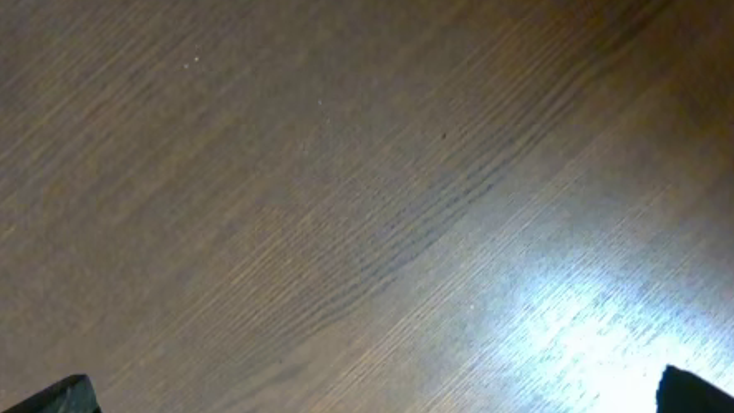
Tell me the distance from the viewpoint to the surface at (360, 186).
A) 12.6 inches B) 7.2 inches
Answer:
A)
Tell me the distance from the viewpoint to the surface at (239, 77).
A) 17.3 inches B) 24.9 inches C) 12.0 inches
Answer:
C)
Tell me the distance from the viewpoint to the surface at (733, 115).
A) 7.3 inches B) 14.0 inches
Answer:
B)
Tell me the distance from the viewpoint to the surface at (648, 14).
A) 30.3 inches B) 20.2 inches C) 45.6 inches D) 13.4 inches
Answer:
D)
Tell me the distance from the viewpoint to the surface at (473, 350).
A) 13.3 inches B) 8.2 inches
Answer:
A)
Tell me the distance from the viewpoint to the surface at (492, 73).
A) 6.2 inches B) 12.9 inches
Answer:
B)
